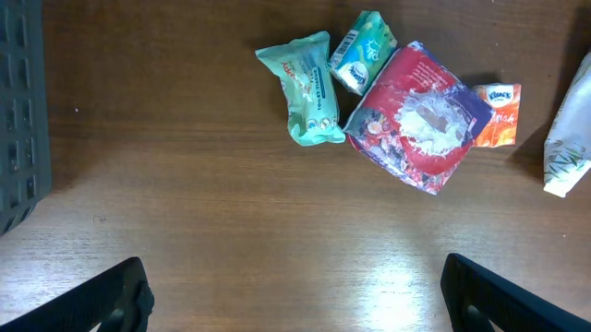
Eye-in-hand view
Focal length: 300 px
sideways move needed to align with the grey basket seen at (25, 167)?
(A) left 10 in
(B) right 10 in
(A) left 10 in
sideways move needed to align with the orange box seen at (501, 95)?
(A) left 10 in
(B) right 10 in
(B) right 10 in
Where's the green wipes pack seen at (296, 59) relative to you, gripper frame, all three ways?
(A) right 0 in, down 1 in and forward 10 in
(B) right 0 in, up 1 in and forward 10 in
(B) right 0 in, up 1 in and forward 10 in
